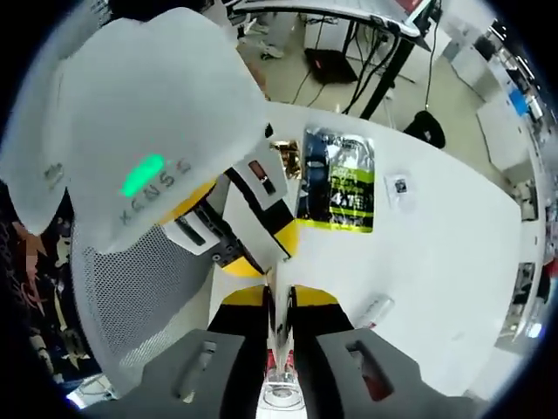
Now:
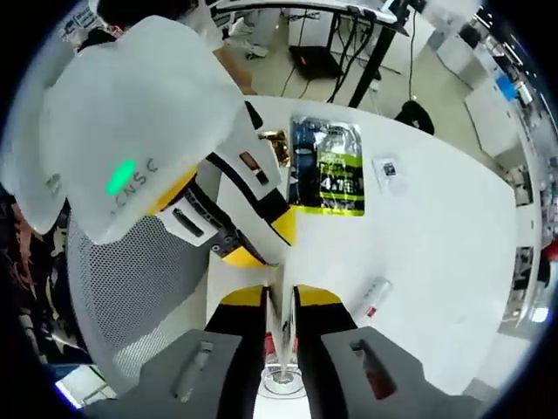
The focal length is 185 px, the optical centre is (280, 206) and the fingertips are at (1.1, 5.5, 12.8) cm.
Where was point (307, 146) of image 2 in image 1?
[319, 158]
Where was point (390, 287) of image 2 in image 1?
[391, 304]
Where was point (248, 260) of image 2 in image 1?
[247, 270]
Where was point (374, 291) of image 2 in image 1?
[375, 307]
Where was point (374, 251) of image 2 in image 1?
[379, 268]
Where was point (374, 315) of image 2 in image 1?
[374, 328]
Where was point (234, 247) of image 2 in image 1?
[234, 257]
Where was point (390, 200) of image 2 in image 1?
[399, 217]
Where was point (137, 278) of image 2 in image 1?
[139, 283]
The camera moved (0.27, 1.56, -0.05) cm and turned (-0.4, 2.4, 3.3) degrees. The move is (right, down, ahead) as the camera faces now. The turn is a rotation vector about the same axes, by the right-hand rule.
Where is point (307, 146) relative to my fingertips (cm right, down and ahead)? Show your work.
Match in image 1: (319, 158)
Lens distortion: small
With the camera's turn undone = (319, 158) rotated by (0.4, -2.4, -3.3) degrees = (308, 155)
Disparity in y = 155 - 146 = 9 px, too small to triangulate
Depth ≈ 27.4 cm
Right of the camera ≈ 4.1 cm
Down from the camera ≈ -9.3 cm
Offset = (right, down, depth) - fingertips = (4.1, -9.3, 27.4) - (1.1, 5.5, 12.8) = (3.0, -14.8, 14.6) cm
Would the fingertips close on that exact spot? no
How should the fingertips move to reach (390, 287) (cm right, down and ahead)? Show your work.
Match in image 1: (391, 304)
Lens distortion: too large to triangulate
Depth ≈ 21.8 cm
Right of the camera ≈ 16.2 cm
Down from the camera ≈ 12.0 cm
Offset = (right, down, depth) - fingertips = (16.2, 12.0, 21.8) - (1.1, 5.5, 12.8) = (15.1, 6.5, 9.0) cm
Would the fingertips close on that exact spot? no
